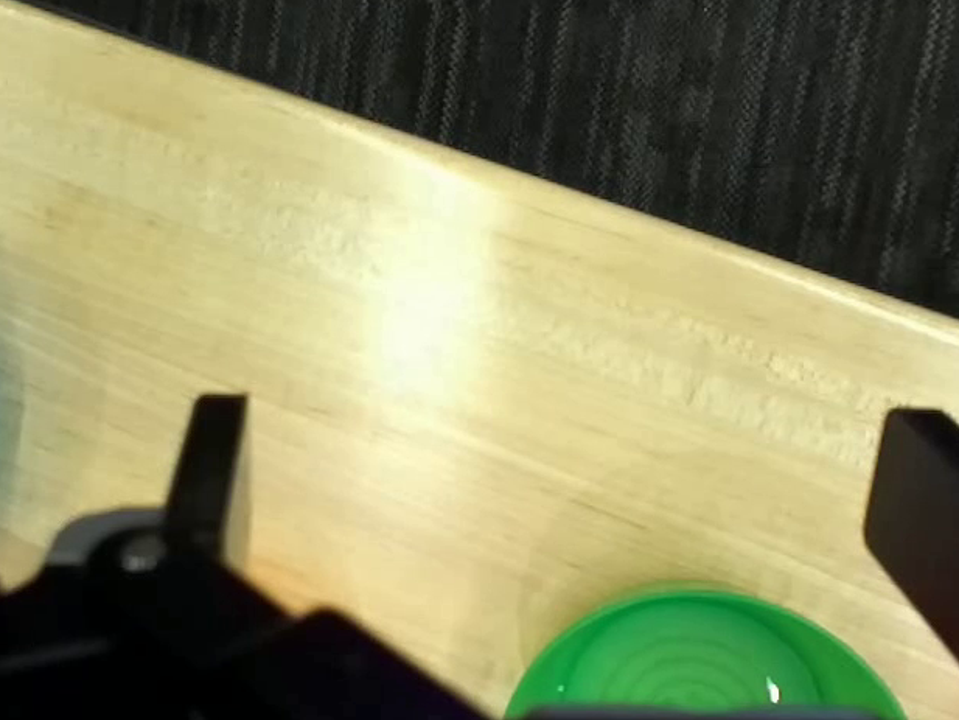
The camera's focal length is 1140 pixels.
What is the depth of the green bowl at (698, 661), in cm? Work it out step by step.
Real span ~ 9.7 cm
Edges: (540, 653), (860, 656)
Apparent span = sqrt((860 - 540)**2 + (656 - 653)**2) = 320 px
Depth = focal length * real span / apparent span = 1140 * 9.7 / 320 = 34.6 cm
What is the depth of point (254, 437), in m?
0.401
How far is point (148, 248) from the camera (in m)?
0.401
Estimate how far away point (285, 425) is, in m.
0.398
